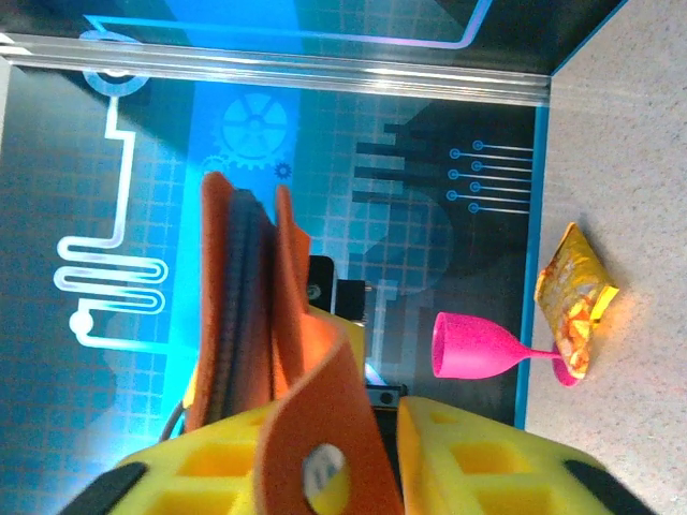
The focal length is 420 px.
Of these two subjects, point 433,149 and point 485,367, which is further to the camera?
point 433,149

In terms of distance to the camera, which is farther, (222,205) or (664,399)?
(664,399)

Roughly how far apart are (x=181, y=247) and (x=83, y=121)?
29.3 cm

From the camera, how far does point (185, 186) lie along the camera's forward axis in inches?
29.03

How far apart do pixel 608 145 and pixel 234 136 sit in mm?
569

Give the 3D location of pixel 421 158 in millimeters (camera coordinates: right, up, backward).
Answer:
(133, 180, -731)

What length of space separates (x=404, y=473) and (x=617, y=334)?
0.447 metres

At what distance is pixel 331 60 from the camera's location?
27.98 inches

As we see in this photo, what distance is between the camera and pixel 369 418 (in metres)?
0.081

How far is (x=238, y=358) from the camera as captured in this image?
81mm

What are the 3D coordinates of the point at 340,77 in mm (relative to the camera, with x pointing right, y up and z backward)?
(-7, 317, -721)

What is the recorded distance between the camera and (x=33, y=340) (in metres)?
0.732

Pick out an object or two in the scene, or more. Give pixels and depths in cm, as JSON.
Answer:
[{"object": "goblet", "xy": [478, 346], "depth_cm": 50.9}, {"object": "snack bag", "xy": [574, 295], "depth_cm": 47.8}]

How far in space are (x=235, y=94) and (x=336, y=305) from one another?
0.639 metres

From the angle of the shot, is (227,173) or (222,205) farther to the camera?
(227,173)

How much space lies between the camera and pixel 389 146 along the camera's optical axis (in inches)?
28.84

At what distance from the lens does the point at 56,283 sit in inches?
28.95

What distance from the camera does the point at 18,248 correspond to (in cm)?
73.9
